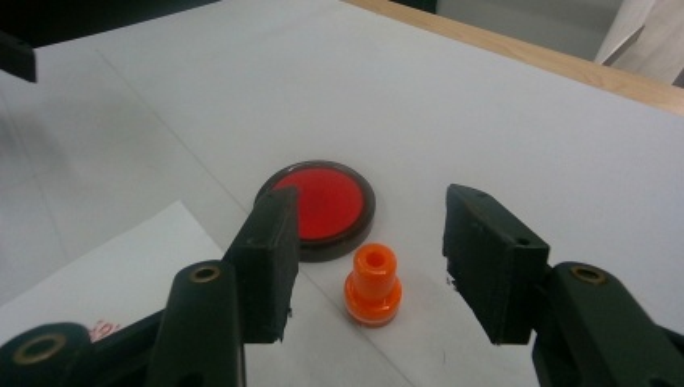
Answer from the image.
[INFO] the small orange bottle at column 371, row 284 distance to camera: 14 centimetres
